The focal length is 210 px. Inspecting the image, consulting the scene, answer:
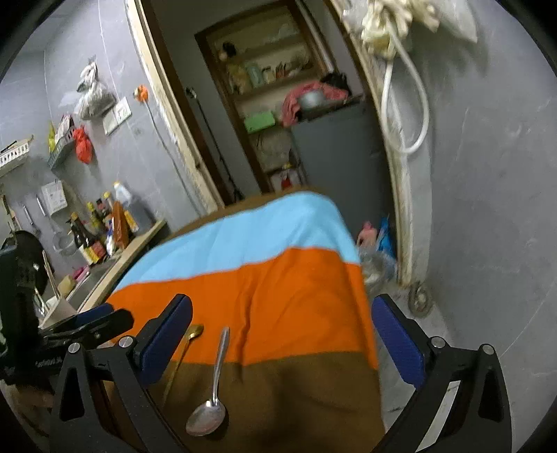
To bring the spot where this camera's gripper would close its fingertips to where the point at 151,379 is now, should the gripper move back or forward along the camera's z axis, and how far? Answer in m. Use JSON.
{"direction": "back", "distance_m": 0.071}

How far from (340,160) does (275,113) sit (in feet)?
3.624

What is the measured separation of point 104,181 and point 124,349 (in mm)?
1063

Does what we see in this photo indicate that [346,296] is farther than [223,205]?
No

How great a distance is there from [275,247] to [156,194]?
695 millimetres

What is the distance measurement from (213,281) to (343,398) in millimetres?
246

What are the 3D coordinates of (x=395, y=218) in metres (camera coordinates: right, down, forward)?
(0.492, -0.071, 0.814)

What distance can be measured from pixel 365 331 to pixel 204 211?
73.9 centimetres

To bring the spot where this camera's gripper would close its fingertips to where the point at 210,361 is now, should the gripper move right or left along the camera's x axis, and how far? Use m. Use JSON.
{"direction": "left", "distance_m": 0.075}

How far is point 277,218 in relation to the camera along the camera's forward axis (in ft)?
1.233

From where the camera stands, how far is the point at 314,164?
1.026m

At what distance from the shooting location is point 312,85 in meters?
1.319

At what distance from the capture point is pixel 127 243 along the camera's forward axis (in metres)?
0.723

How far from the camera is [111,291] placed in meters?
0.496

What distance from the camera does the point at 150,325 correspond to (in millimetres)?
77

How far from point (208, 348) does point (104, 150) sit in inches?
37.94

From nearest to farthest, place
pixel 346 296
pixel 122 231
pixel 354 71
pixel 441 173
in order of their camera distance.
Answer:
pixel 346 296, pixel 441 173, pixel 122 231, pixel 354 71

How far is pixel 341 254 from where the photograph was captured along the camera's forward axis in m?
0.311

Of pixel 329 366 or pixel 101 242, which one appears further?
pixel 101 242

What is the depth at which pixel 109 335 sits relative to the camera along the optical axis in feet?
0.366

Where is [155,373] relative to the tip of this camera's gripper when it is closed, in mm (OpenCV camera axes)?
(-52, 20, -67)

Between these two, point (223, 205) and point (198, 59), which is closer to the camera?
point (223, 205)

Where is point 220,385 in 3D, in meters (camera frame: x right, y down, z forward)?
(-0.056, 0.143, 0.162)

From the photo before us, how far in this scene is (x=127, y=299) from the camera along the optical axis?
1.114 ft

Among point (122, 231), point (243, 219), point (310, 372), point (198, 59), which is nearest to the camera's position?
point (310, 372)

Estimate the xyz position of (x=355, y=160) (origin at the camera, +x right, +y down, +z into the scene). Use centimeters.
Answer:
(39.3, -38.3, 101.3)

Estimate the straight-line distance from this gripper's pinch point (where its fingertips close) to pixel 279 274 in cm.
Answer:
14.5
